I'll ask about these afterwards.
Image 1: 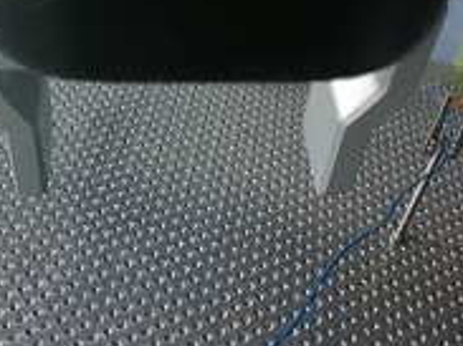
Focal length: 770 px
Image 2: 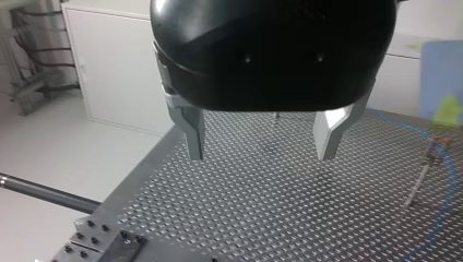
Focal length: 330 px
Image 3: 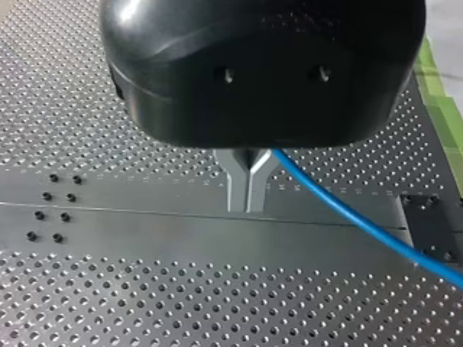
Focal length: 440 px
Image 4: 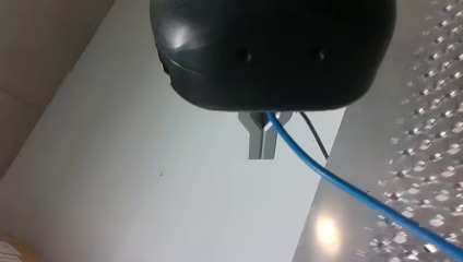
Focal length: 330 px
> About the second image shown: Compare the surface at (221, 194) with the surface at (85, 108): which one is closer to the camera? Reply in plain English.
The surface at (221, 194), I think.
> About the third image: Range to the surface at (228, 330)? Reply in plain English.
Estimated at 44.6cm.
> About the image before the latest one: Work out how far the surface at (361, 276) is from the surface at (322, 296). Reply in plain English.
I'd say 5.5cm.
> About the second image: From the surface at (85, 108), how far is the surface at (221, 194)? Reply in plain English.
Roughly 166.9cm in a straight line.
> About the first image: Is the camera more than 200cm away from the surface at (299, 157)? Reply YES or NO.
NO.
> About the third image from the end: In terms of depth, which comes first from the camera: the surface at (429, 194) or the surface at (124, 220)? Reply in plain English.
I'd say the surface at (124, 220).
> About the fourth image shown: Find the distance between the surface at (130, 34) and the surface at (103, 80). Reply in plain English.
Approximately 34.9cm.
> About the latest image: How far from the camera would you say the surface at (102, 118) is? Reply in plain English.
I'd say 178.1cm.
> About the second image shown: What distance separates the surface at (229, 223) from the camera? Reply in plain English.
Looks like 63.7cm.
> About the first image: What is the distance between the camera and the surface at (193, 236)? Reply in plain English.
Around 73.6cm.
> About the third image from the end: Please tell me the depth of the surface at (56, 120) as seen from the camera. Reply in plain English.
Close to 211.4cm.
